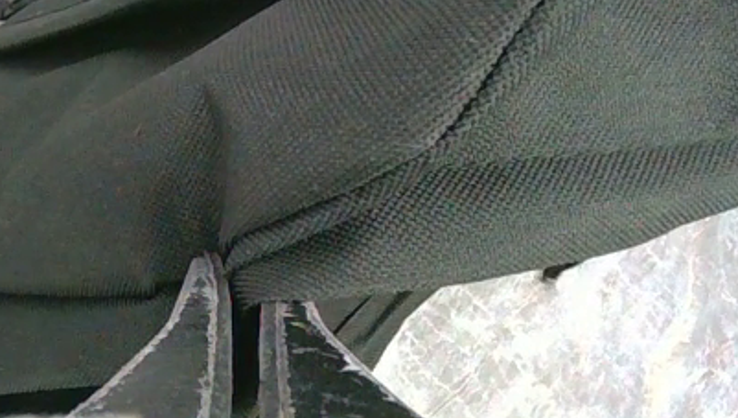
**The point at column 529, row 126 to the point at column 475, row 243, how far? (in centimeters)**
2.1 cm.

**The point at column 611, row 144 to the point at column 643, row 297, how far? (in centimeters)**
52.9 cm.

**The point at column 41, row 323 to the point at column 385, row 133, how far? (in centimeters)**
11.4 cm.

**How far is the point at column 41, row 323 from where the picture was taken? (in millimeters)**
188 mm.

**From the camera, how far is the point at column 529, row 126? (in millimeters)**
132 mm.

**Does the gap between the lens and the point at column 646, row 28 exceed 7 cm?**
Yes.

